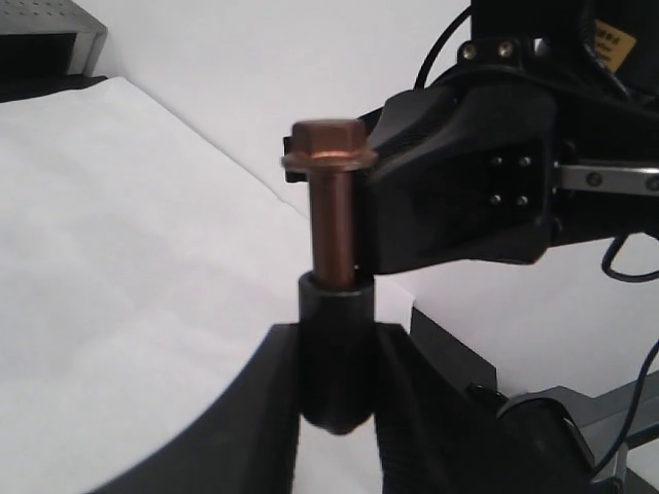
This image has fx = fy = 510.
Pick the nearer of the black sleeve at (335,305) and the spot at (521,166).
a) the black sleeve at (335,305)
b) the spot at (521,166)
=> a
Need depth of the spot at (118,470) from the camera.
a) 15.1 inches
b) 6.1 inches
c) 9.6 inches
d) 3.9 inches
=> a
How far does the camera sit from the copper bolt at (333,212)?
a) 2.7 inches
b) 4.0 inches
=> b
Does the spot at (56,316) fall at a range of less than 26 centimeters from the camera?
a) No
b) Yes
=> a
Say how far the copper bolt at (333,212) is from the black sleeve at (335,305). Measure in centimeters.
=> 1.9 centimeters.
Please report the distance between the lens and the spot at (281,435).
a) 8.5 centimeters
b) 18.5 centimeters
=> a
